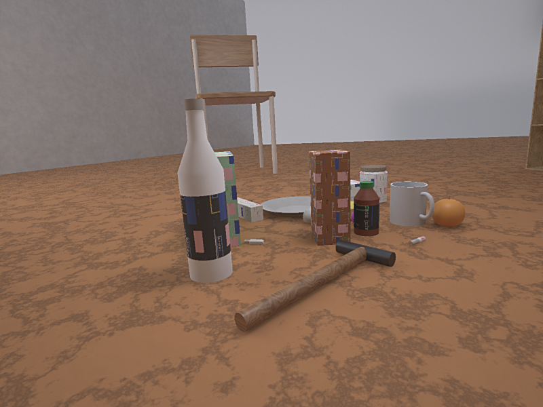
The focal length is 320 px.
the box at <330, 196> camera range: 66.6 centimetres
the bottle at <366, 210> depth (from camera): 71.6 centimetres
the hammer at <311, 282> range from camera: 48.3 centimetres
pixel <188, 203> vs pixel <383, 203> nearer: Pixel <188, 203>
